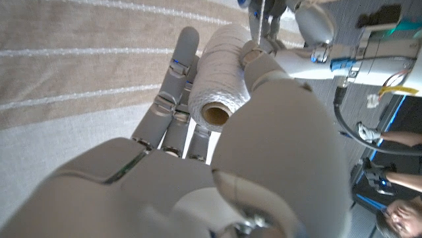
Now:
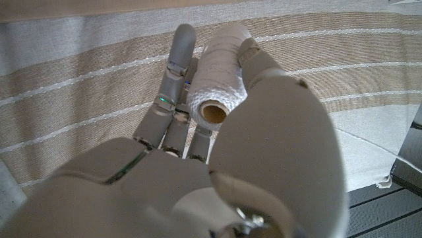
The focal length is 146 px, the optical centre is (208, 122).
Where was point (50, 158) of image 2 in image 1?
out of view
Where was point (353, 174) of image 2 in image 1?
hidden
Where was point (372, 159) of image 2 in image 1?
hidden
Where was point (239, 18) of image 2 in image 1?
out of view
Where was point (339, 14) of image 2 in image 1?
[233, 10]
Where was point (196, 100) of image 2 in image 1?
moved
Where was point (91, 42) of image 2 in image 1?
out of view
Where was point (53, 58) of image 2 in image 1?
out of view
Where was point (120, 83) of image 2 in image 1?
out of view
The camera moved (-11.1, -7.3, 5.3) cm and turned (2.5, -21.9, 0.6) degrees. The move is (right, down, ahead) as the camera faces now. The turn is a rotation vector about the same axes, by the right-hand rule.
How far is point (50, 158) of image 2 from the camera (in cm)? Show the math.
Same point in image 1: out of view, so can't triangulate
Depth ≈ 40.7 cm
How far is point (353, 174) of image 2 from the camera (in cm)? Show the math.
Same point in image 1: hidden, so can't triangulate
Depth ≈ 71.5 cm
